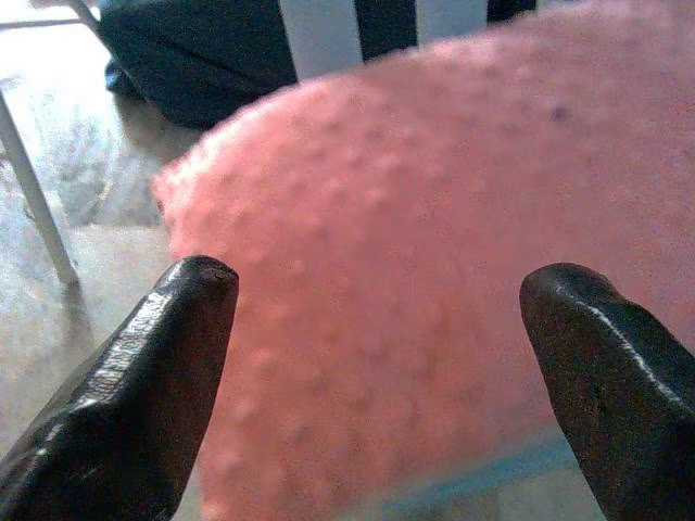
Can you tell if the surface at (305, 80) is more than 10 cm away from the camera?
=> Yes
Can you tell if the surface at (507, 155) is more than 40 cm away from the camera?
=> No
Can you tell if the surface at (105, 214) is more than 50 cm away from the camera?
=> Yes
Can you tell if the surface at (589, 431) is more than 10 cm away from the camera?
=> No
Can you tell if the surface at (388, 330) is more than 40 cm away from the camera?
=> No
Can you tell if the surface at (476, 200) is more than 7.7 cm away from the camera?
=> Yes
